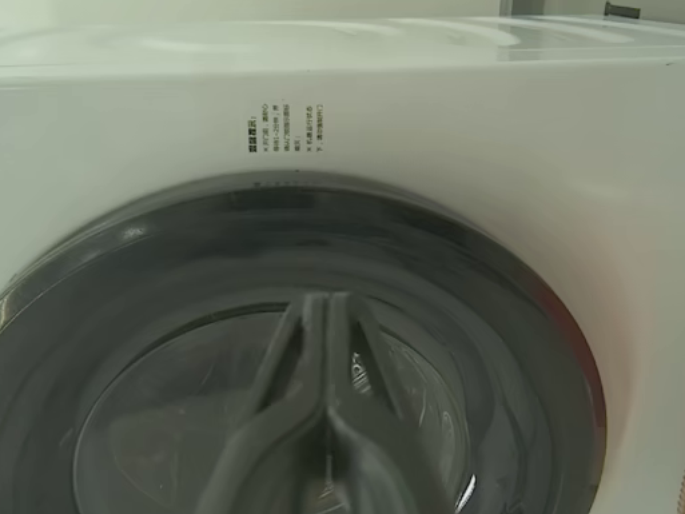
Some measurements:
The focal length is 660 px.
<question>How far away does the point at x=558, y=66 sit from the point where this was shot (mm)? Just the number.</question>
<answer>440</answer>
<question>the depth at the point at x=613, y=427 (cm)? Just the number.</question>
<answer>52.6</answer>
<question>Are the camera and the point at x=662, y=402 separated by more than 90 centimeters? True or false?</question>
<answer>false</answer>
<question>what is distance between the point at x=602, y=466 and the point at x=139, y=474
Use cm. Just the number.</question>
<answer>38.3</answer>
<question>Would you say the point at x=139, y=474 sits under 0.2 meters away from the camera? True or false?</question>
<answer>false</answer>
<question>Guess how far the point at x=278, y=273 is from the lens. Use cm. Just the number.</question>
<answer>44.4</answer>
